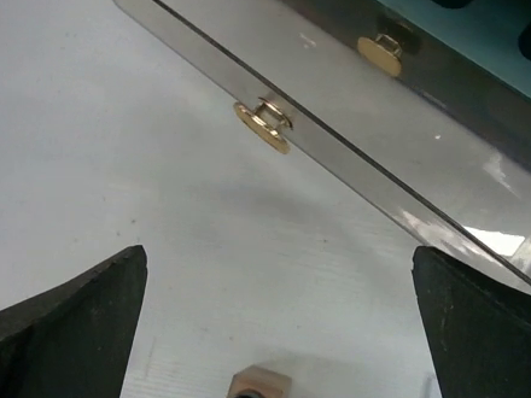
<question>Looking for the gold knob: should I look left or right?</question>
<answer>right</answer>
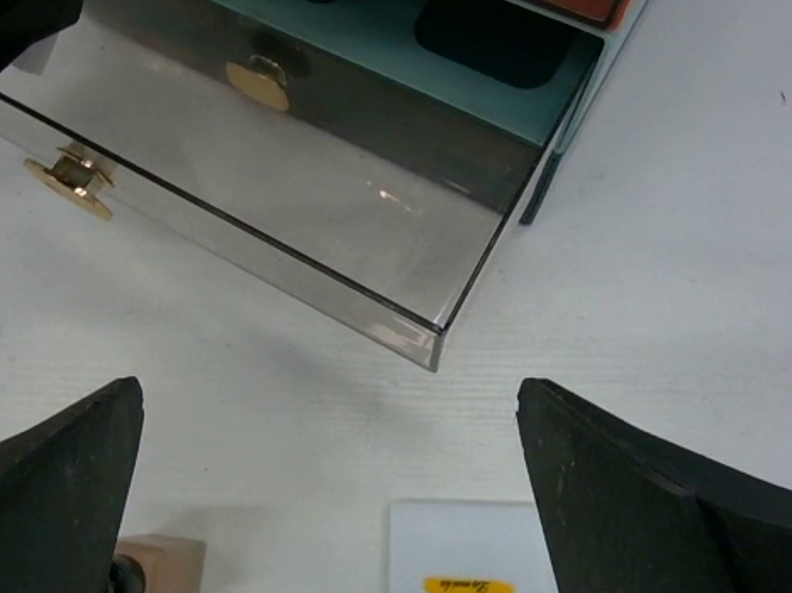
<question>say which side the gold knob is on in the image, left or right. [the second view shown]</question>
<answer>left</answer>
